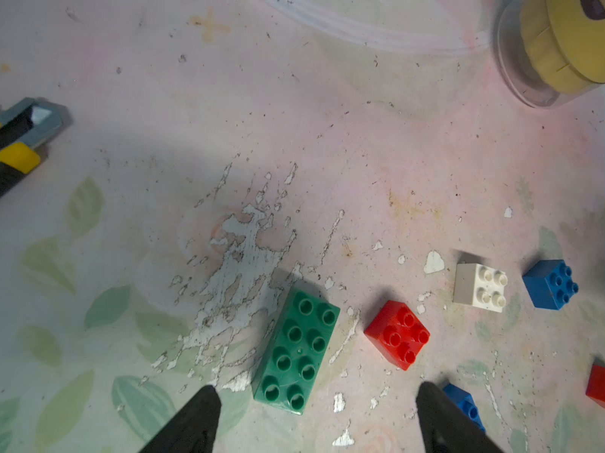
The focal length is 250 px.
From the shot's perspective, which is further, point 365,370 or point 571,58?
point 571,58

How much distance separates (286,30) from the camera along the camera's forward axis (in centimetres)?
19.6

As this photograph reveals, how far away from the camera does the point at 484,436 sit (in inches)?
2.41

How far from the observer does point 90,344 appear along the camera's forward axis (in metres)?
0.142

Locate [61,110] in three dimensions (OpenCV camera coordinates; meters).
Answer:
(-0.133, -0.060, 0.155)

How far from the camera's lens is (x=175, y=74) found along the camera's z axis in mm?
172

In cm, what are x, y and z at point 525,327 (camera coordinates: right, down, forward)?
(20.7, 8.7, 21.8)

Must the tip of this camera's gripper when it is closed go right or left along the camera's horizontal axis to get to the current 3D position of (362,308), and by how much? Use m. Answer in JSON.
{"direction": "right", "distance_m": 0.038}

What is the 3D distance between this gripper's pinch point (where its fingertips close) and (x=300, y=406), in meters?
0.066

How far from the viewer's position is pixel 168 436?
0.223 ft

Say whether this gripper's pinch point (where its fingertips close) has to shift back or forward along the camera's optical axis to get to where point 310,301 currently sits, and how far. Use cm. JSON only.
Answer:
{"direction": "forward", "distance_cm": 5.8}

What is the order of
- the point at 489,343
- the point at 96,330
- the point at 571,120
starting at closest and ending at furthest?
the point at 96,330
the point at 489,343
the point at 571,120

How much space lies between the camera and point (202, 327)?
156 millimetres

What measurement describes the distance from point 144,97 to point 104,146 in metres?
0.036

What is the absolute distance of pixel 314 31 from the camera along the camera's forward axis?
0.662 ft

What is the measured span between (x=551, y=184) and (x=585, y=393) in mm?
200

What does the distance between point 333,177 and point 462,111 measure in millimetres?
145

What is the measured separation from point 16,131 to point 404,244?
0.792ft

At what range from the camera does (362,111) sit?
0.667 ft

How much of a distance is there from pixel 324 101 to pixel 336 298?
13.7cm

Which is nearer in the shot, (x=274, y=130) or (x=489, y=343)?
(x=274, y=130)

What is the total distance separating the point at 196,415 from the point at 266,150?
0.145 metres

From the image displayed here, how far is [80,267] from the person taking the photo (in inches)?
5.75

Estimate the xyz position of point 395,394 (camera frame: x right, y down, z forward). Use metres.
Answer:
(0.070, 0.118, 0.180)

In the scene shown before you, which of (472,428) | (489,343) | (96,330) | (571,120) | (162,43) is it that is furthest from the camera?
(571,120)

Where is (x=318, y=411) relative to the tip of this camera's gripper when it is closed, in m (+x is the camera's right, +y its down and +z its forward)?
(0.005, 0.061, 0.074)

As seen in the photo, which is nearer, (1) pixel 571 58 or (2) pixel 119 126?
(2) pixel 119 126
